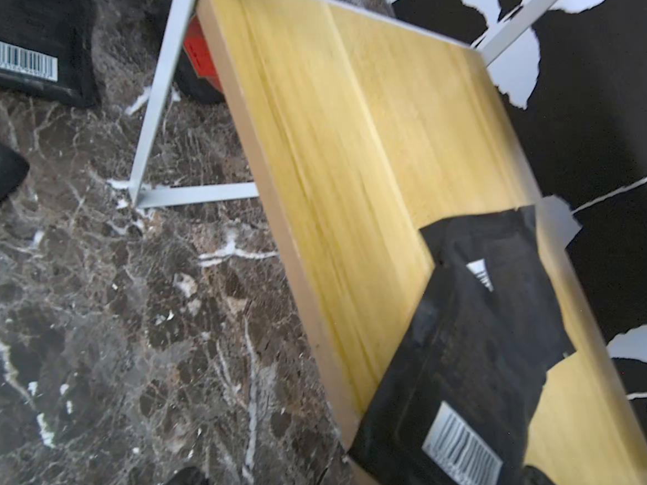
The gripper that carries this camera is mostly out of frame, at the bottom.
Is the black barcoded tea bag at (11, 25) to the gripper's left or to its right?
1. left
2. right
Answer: 1.
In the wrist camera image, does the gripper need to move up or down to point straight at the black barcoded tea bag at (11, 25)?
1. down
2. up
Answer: 2.
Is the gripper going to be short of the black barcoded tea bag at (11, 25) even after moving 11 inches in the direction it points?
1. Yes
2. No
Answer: 2.
